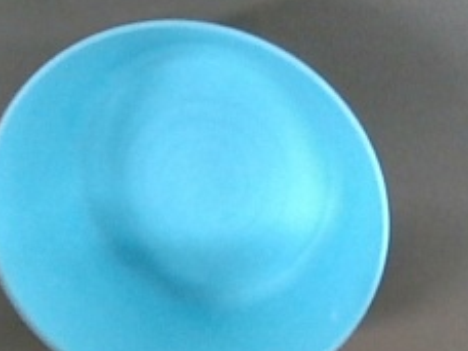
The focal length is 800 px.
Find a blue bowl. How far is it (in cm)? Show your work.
Position in the image: (185, 208)
Edges: (51, 346), (319, 78)
Apparent size = sqrt((319 - 51)^2 + (346 - 78)^2) = 379 px
Physical size ≈ 11.9 cm
Distance from the camera = focal length * physical size / apparent size = 800 * 11.9 / 379 = 25.1 cm
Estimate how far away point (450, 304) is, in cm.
27.7
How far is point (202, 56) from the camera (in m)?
0.25
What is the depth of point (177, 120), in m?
0.26
